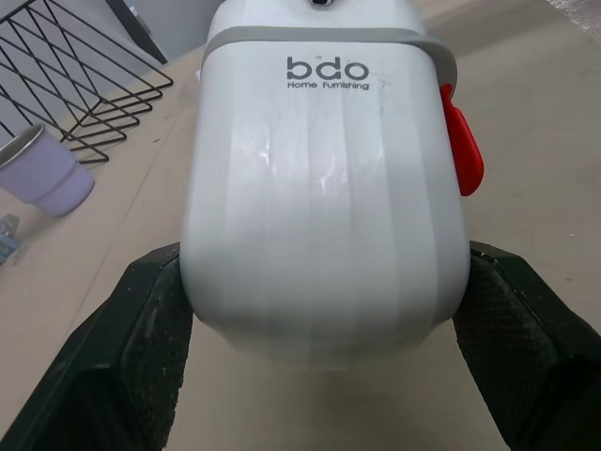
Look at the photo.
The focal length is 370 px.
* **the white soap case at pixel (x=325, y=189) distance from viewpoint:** 75 millimetres
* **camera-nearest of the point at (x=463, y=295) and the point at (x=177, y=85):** The point at (x=463, y=295)
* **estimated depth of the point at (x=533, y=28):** 239 millimetres
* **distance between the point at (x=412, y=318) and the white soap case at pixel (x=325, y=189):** 30 millimetres
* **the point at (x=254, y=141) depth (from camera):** 81 millimetres
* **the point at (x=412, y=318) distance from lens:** 71 millimetres
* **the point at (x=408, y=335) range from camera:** 73 millimetres
